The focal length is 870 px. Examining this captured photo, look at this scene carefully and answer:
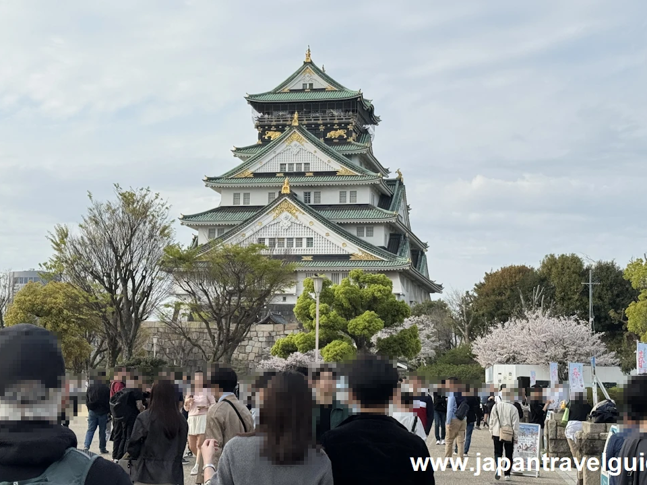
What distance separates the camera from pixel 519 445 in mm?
14902

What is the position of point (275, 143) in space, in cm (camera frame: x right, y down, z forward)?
(-375, -774, 6790)

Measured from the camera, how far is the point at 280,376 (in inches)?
152

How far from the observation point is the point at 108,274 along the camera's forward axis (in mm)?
34510

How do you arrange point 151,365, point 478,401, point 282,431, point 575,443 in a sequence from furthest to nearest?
1. point 151,365
2. point 478,401
3. point 575,443
4. point 282,431

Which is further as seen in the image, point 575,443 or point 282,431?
point 575,443

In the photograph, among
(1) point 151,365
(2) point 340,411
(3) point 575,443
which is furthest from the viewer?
(1) point 151,365

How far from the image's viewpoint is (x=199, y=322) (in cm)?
5099

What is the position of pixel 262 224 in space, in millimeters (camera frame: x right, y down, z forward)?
(-4430, -1298, 63334)

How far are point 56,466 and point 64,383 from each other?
0.24 m

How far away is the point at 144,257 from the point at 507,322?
2888 cm

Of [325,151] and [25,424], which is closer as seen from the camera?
[25,424]

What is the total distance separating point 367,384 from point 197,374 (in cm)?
459

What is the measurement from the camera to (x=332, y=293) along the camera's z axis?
41.7 meters

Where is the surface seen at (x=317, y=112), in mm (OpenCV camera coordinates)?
(-491, -11123, 74436)

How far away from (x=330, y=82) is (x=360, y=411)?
71548 mm

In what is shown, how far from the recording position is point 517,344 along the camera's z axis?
52307mm

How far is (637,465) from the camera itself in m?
5.22

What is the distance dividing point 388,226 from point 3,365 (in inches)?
2552

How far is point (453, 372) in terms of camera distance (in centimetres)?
4867

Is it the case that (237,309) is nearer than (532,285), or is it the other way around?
(237,309)

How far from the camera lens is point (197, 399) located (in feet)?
31.4

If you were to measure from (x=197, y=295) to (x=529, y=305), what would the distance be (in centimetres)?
3035
